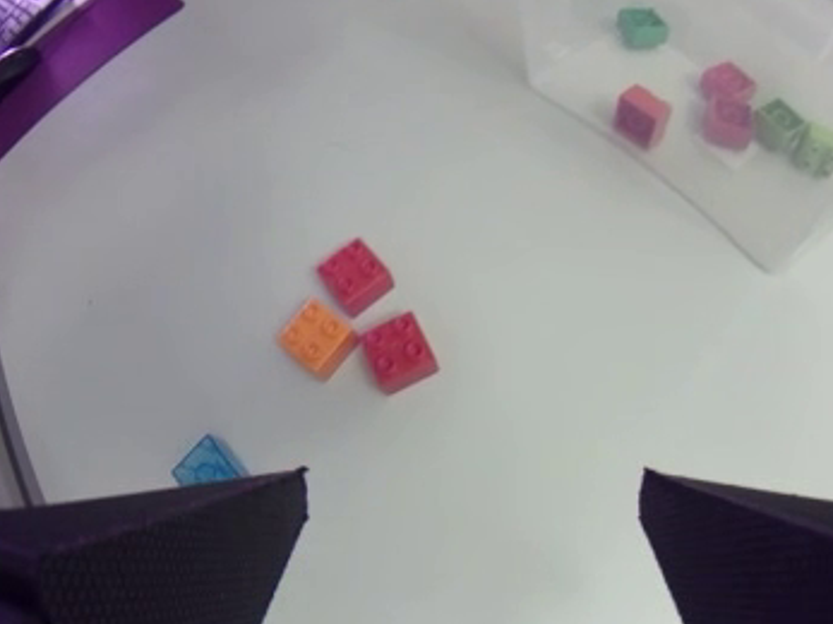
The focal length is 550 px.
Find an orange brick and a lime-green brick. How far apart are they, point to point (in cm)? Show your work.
Orange brick: pixel (318, 337), depth ≈ 28.5 cm
Lime-green brick: pixel (776, 121), depth ≈ 21.8 cm
Offset in the image plane ≈ 25.1 cm
Depth offset = 28.5 - 21.8 = 6.7 cm
Straight-line distance = √(offset in the image plane² + depth offset²) = √(25.1² + 6.7²) = 26.0 cm
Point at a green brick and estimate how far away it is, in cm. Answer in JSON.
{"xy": [642, 27], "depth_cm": 24.1}
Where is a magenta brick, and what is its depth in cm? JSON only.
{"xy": [642, 111], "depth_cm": 29.9}
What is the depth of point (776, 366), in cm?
28.9
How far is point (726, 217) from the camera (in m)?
0.307
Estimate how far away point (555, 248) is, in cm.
32.1
